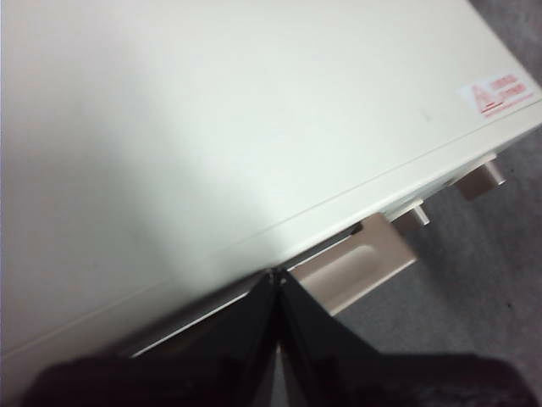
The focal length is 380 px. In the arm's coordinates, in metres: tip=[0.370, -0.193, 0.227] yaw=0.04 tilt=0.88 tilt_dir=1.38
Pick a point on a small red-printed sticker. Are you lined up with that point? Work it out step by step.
Small red-printed sticker: at (492, 95)
Where the gripper would land, going straight down: (269, 306)
Offset right in the image ≈ 0.123 m
Offset up in the image ≈ 0.121 m
Image right, in the arm's axes = (cos(yaw), sin(yaw)) = (cos(0.04), sin(0.04)) = (0.999, 0.040)
Image up, in the arm's axes = (-sin(yaw), cos(yaw)) = (-0.040, 0.999)
Move = offset right · image right + offset up · image up = 0.123 · (0.999, 0.040) + 0.121 · (-0.040, 0.999) = (0.118, 0.126) m
New position = tip + move = (0.370, -0.193) + (0.118, 0.126) = (0.488, -0.067) m
Length of the move = √(0.118² + 0.126²) = 0.173 m
Lined up (within 0.02 m)? 0.173 ≥ 0.02, so no
